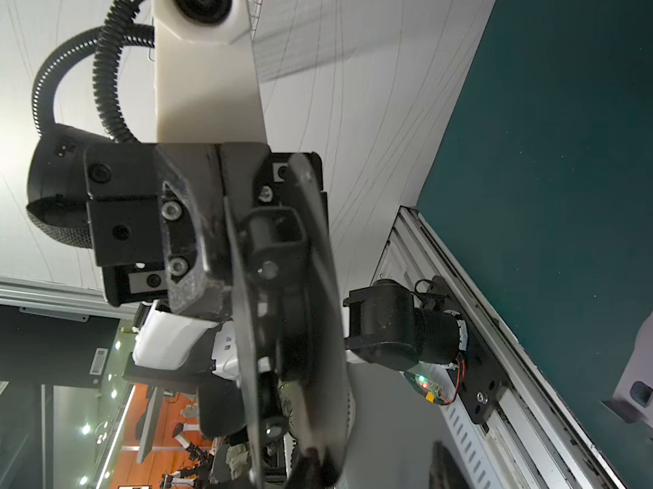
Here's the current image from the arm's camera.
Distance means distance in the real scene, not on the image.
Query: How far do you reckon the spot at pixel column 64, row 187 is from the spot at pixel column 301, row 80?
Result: 0.441m
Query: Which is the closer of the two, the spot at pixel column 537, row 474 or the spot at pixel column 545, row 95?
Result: The spot at pixel column 537, row 474
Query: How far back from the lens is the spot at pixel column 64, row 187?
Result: 0.211m
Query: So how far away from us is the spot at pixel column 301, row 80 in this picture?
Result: 0.590m
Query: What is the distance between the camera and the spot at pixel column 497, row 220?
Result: 0.453m
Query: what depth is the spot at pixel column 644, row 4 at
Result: 0.317m
